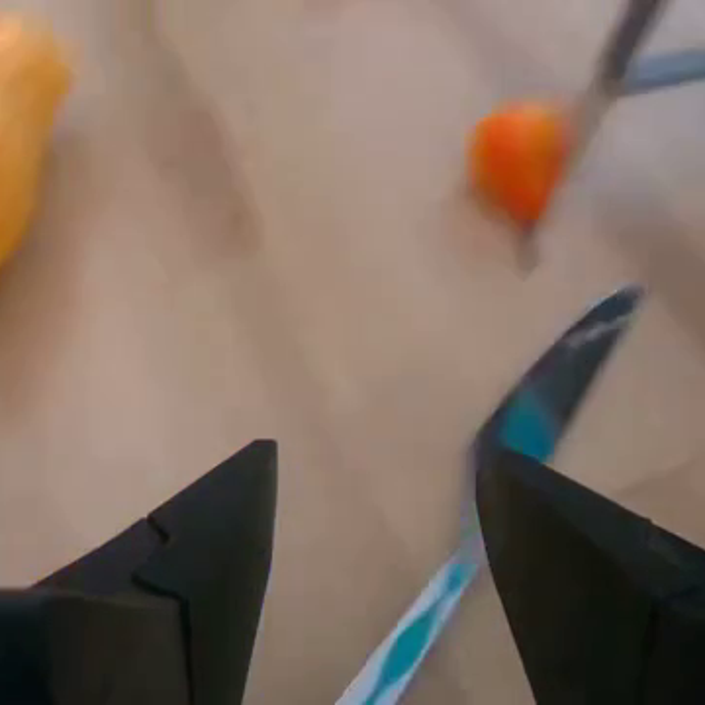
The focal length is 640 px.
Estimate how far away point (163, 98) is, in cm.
22.9
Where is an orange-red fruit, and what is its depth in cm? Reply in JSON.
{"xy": [519, 145], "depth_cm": 19.3}
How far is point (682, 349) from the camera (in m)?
0.190
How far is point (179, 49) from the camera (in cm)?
24.5
